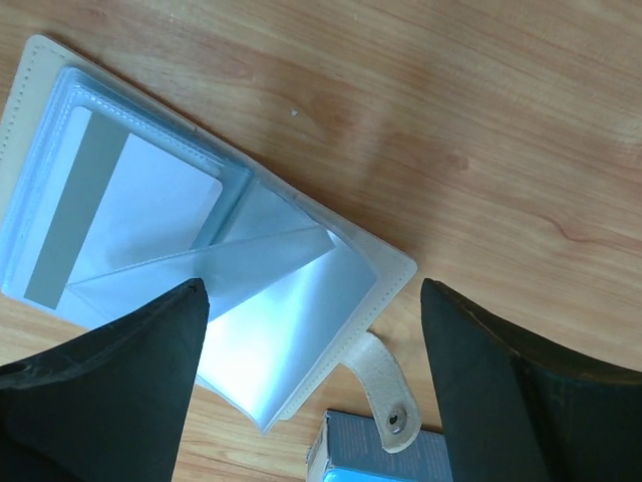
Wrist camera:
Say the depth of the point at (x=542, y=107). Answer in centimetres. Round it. 15 cm
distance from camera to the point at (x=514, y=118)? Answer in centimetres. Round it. 16 cm
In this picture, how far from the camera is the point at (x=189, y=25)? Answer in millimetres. 139 mm
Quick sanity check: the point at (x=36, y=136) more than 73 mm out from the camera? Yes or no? Yes
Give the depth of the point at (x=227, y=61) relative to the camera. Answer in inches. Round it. 6 in
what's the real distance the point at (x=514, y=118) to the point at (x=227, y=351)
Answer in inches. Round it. 6 in
